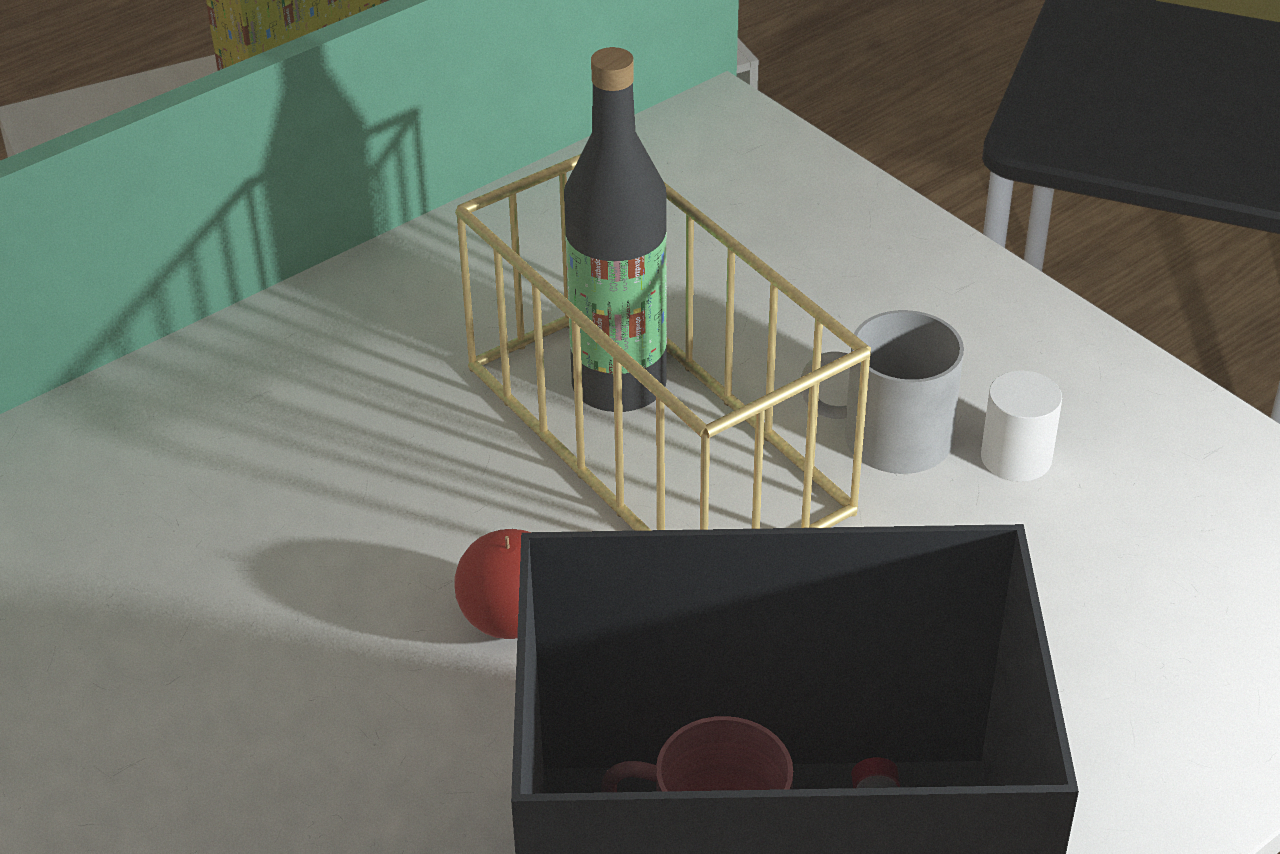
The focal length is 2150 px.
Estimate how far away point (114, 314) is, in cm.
171.7
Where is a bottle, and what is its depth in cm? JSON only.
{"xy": [617, 241], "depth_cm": 157.7}
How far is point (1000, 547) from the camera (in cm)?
129.0
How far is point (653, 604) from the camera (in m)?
1.319
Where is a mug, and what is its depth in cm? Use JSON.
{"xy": [902, 407], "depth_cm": 159.0}
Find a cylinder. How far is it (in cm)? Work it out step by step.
Location: (1021, 425)
Edge pixels: (1013, 480), (1029, 371)
Apparent span = √((1029 - 1013)² + (480 - 371)²) = 110 px
Physical span ≈ 8.3 cm
Depth = focal length × physical span / apparent span = 2150 × 8.3 / 110 = 162.2 cm
